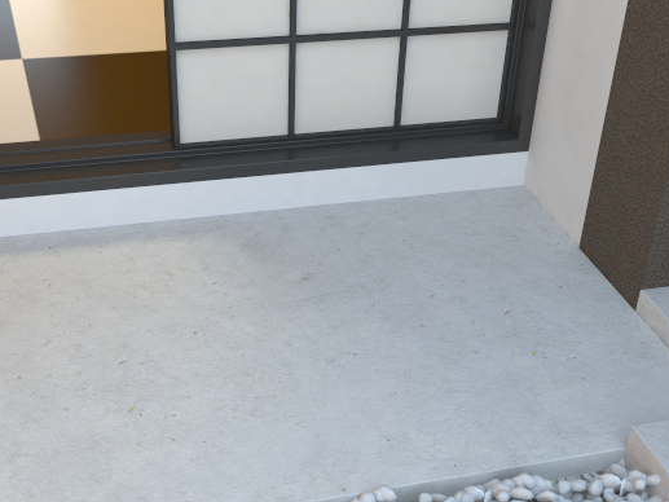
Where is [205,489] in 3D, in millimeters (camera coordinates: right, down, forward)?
(-248, 453, 2146)

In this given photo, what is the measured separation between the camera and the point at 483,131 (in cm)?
329

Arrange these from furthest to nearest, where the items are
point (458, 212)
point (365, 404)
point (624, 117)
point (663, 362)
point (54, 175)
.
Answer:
point (458, 212) > point (54, 175) > point (624, 117) > point (663, 362) > point (365, 404)

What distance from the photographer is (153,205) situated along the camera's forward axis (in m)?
3.02

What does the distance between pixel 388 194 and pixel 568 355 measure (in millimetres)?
826

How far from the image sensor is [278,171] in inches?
121

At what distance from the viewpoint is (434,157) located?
3.20 m

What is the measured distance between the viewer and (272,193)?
122 inches

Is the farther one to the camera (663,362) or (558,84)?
(558,84)

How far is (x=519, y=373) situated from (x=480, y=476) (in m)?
0.36

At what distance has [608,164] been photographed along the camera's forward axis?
9.33ft

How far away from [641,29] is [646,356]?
0.73 meters

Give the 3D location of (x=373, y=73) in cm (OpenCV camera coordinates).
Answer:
(10, -46, 314)

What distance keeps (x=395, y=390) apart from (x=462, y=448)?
23 cm

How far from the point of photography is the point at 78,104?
3.34 metres

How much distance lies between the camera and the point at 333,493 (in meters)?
2.15

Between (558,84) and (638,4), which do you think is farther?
(558,84)

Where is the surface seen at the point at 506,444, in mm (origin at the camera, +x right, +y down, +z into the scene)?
(352, 393, 2301)

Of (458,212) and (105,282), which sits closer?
(105,282)

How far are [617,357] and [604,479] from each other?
0.44 metres

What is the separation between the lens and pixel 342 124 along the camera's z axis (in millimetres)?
3189

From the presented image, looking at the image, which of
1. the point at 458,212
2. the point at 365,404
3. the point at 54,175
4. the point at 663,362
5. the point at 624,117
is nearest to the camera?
the point at 365,404

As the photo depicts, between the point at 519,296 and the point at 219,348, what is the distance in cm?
76
